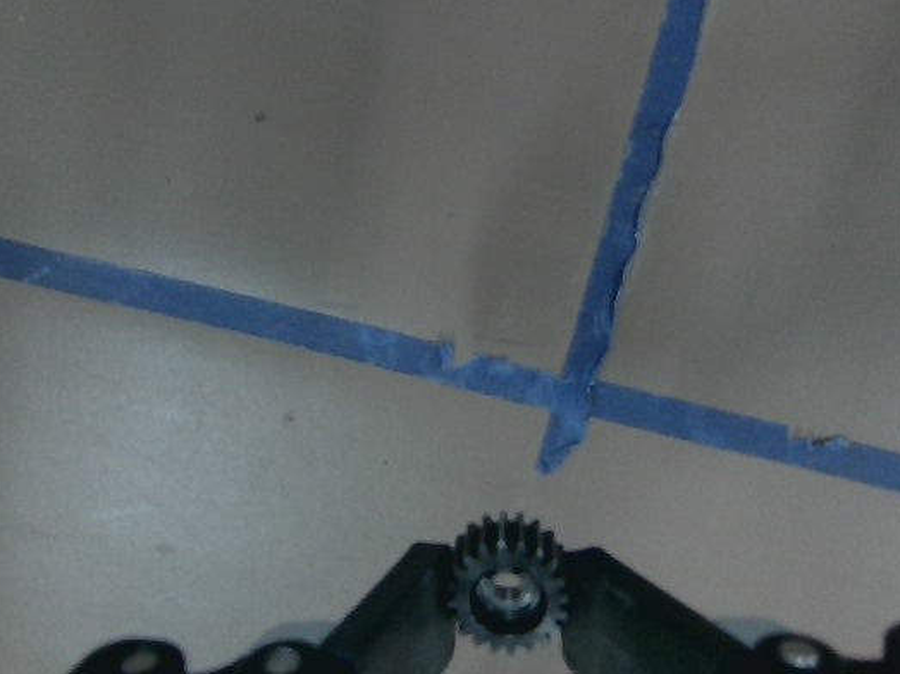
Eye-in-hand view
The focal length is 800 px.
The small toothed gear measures 1.9 cm across.
